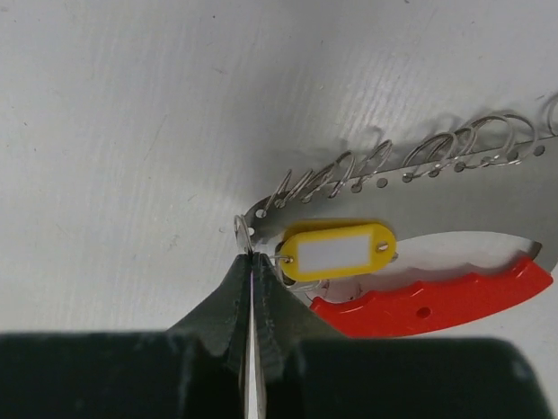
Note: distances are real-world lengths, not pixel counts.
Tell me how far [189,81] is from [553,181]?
0.509 ft

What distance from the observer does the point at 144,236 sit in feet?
0.622

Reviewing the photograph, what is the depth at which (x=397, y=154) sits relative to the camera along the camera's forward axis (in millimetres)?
167

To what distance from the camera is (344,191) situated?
0.534 feet

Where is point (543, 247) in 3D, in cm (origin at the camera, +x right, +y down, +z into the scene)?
(11.6, 1.7, 17.7)

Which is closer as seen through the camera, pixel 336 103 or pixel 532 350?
pixel 336 103

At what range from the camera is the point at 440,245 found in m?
0.182

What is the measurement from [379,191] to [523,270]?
7.8 centimetres

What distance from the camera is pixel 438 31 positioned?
149 millimetres

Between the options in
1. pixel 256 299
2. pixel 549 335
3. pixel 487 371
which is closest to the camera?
pixel 487 371

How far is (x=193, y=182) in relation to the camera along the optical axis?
0.177m

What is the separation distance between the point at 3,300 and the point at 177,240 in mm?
116

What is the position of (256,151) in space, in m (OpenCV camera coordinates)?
(-0.010, -0.025, 0.170)

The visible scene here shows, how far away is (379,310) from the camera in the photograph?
7.17 inches

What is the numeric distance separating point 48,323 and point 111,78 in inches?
5.80

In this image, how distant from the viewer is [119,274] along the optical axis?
0.654 feet

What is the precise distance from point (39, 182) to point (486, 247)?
0.214 meters

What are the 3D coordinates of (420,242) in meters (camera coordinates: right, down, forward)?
(0.065, 0.015, 0.182)

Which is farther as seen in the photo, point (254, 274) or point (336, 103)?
point (336, 103)

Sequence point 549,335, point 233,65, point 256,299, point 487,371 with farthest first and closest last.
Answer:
point 549,335 > point 233,65 > point 256,299 > point 487,371

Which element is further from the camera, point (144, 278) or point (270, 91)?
point (144, 278)

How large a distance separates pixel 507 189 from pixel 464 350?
0.155 metres

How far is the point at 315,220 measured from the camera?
166mm
